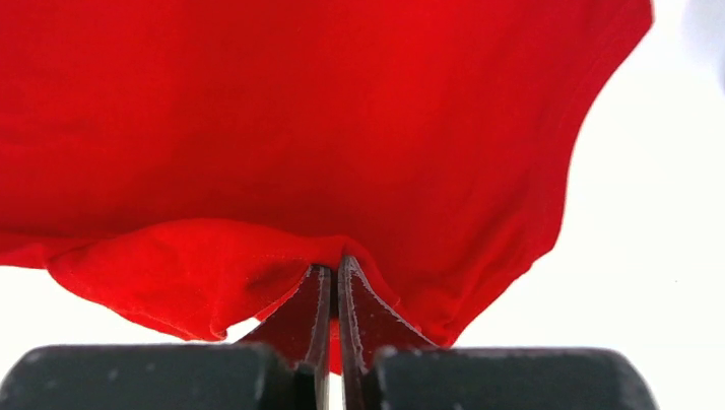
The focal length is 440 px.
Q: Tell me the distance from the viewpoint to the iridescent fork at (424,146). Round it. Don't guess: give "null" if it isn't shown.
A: null
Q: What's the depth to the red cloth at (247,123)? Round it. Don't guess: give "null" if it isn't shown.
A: 10 in, roughly.
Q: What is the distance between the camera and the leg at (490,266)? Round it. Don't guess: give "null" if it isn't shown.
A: null
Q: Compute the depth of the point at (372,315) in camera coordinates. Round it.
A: Close to 4 in.
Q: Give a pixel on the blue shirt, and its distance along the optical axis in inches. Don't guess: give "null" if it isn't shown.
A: null
